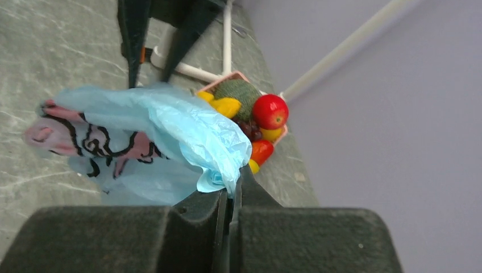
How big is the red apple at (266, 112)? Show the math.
Actual size ≈ 7.8 cm
Opposite edges: (252, 112), (288, 112)
Apparent size = 288 - 252 = 36 px
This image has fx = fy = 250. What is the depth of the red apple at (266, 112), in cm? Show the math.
Depth = focal length * actual size / apparent size = 250 * 7.8 / 36 = 54.2 cm
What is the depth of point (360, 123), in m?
0.611
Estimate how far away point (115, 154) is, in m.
0.165
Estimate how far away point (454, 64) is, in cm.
46.2
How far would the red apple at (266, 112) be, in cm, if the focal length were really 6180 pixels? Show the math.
Depth = focal length * actual size / apparent size = 6180 * 7.8 / 36 = 1339.0 cm
